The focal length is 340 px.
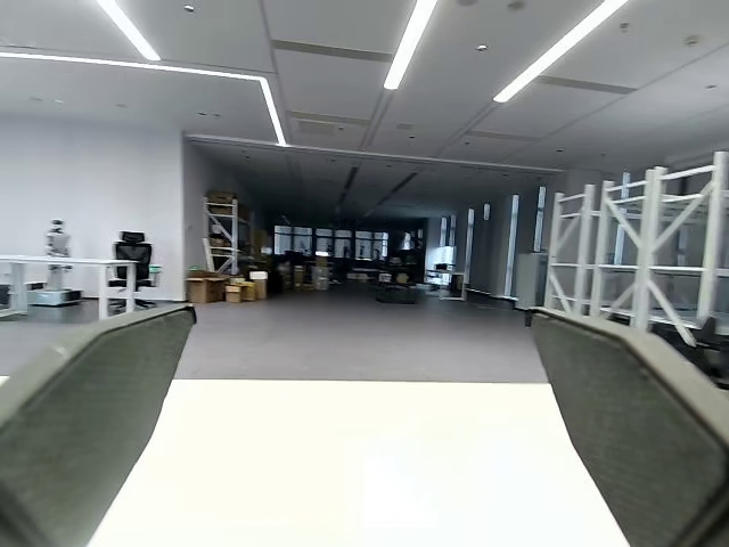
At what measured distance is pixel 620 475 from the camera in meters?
0.06

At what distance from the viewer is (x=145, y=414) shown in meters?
0.08

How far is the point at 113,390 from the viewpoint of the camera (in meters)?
0.07

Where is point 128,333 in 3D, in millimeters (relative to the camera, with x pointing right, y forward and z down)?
(-47, 70, 8)

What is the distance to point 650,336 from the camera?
0.06 m

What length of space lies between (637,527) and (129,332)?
0.337 feet

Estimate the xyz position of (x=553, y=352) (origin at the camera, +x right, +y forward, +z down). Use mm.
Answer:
(46, 85, 15)

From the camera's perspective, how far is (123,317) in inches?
2.92

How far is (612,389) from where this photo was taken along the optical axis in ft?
0.21

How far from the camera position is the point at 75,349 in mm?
58

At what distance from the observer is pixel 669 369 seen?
5.6 cm

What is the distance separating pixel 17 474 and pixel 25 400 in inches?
0.40

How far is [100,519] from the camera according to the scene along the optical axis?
6.3 cm

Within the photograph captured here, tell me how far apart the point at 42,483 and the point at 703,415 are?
3.81 inches

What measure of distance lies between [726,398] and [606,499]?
0.03m

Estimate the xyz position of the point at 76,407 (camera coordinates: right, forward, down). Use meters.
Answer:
(-0.047, 0.057, 0.019)
